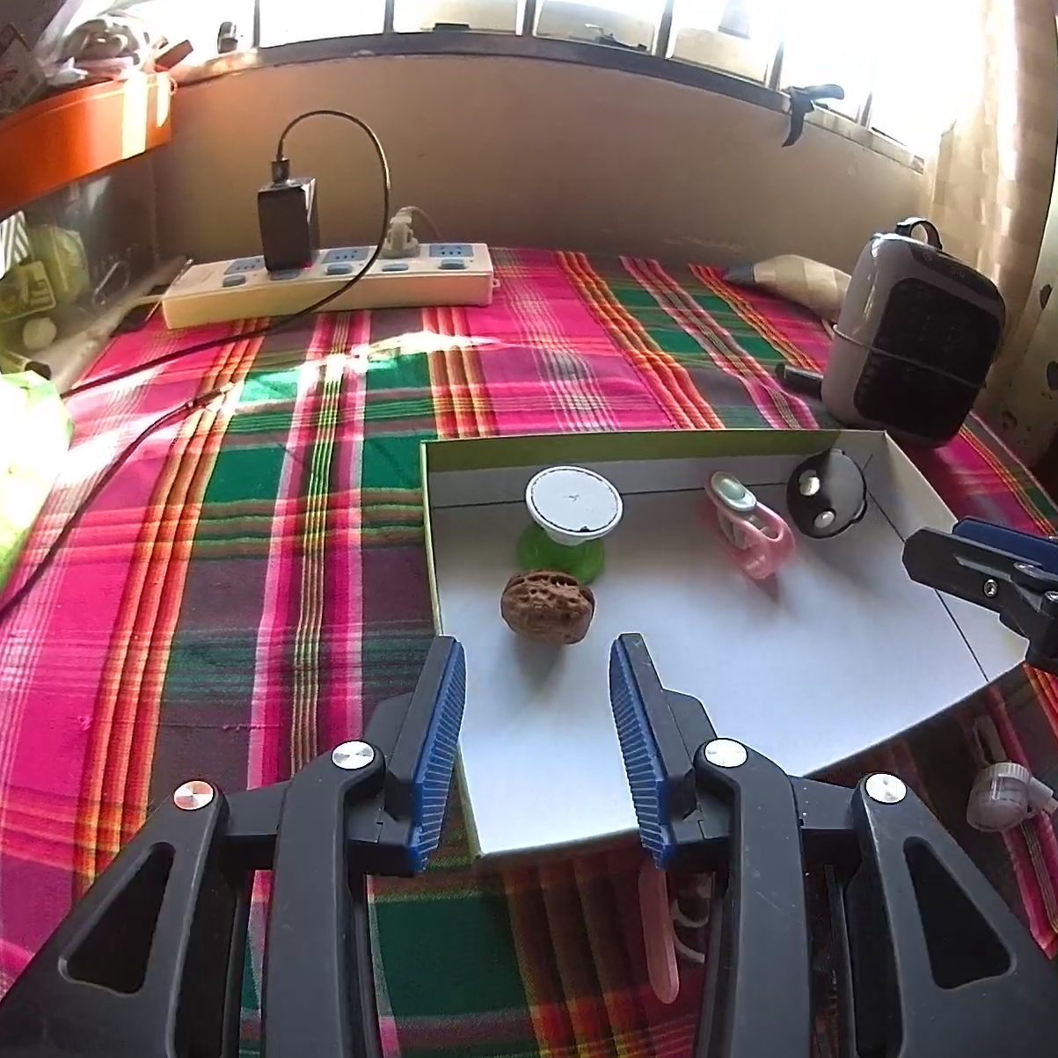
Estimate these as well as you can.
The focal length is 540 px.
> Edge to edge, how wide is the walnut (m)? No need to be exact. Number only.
0.03
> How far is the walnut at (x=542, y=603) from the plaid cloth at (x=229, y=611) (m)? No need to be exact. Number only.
0.12
